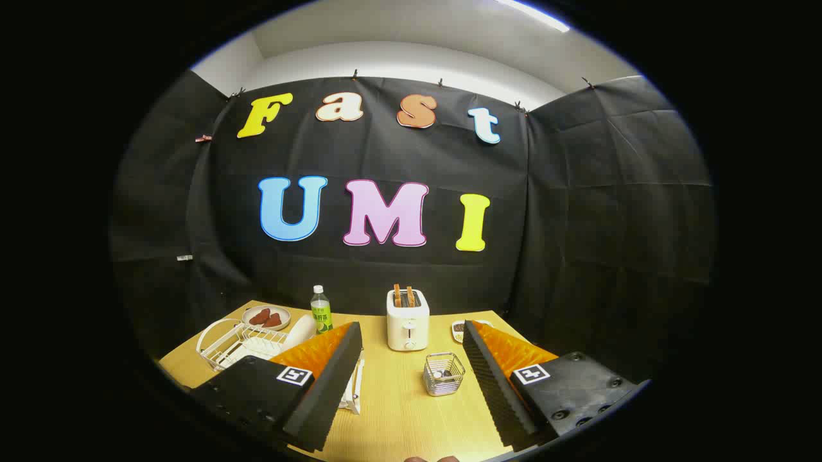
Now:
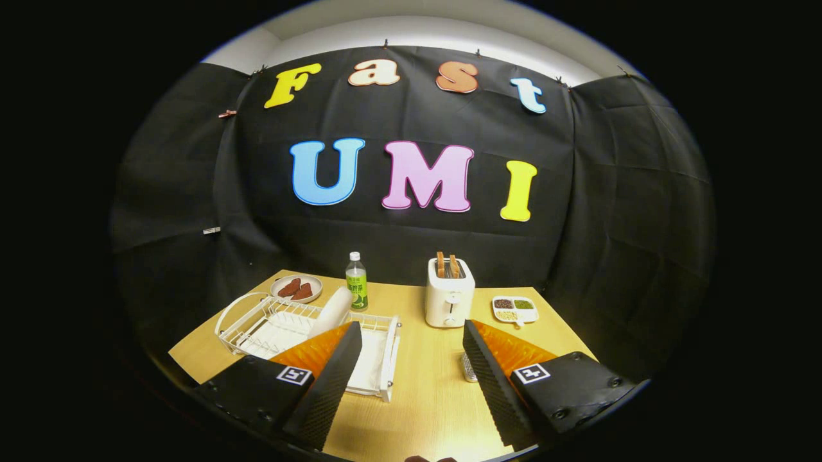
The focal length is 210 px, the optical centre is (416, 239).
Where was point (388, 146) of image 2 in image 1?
[348, 185]
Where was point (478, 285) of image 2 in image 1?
[433, 312]
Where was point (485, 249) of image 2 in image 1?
[442, 278]
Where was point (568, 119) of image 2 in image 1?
[523, 145]
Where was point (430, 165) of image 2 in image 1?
[387, 203]
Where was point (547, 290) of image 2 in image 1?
[509, 312]
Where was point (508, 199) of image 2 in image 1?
[462, 231]
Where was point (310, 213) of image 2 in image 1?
[277, 248]
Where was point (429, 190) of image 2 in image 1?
[387, 227]
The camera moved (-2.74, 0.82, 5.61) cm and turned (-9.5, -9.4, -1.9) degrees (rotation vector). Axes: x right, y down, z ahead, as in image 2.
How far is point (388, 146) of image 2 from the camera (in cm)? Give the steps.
Match in image 1: (348, 185)
Lens distortion: too large to triangulate
Depth by eye ≈ 69.8 cm
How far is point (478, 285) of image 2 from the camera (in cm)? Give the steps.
Match in image 1: (433, 312)
Lens distortion: too large to triangulate
Depth by eye ≈ 88.8 cm
